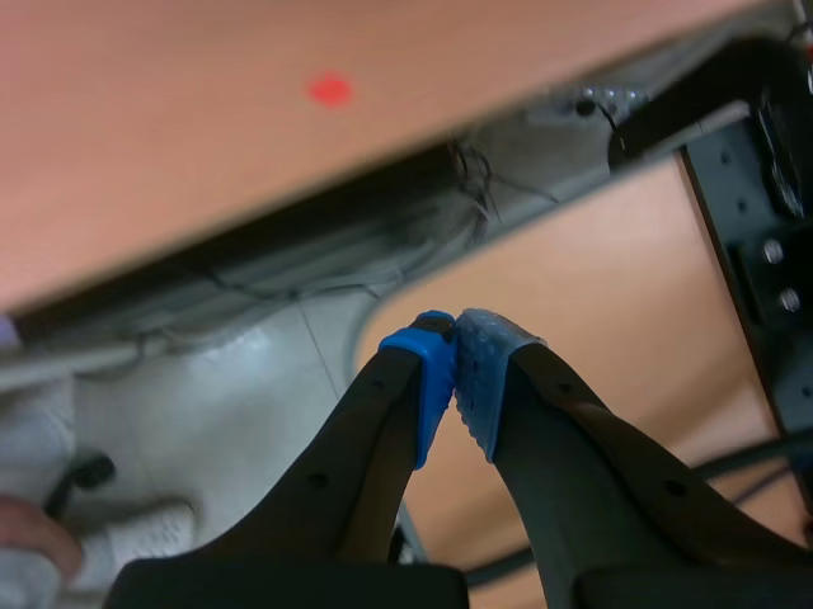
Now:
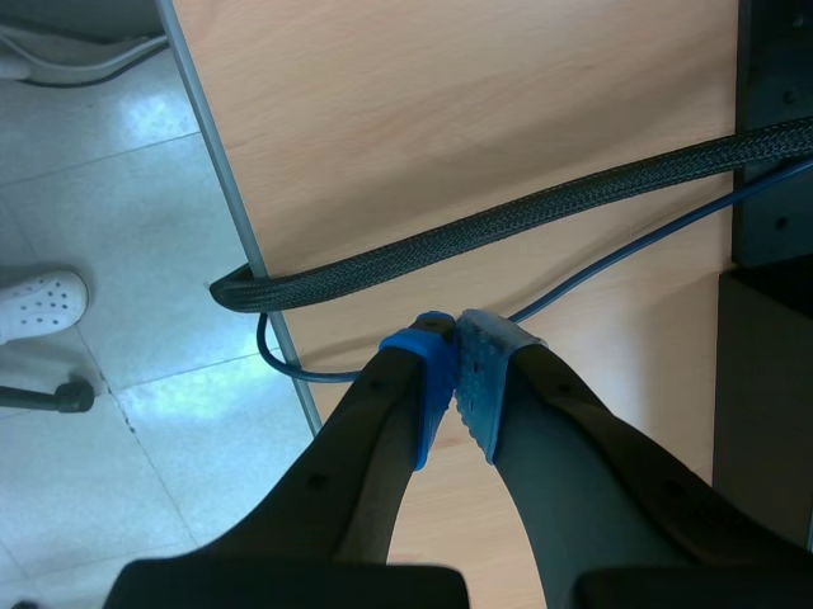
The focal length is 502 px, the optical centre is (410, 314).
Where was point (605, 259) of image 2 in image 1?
hidden
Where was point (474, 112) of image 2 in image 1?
hidden
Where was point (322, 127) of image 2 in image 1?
[463, 451]
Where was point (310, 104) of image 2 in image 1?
[454, 437]
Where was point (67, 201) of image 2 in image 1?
[188, 436]
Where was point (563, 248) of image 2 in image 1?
hidden
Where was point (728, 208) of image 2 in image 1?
[788, 473]
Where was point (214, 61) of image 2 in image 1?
hidden
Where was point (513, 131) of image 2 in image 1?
hidden
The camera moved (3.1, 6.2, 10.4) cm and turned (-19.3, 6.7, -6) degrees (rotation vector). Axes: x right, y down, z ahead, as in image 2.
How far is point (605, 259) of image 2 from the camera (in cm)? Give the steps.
Match in image 1: hidden, so can't triangulate
Depth by eye: about 25.4 cm
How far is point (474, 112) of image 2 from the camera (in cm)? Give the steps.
Match in image 1: hidden, so can't triangulate
Depth by eye: about 22.6 cm
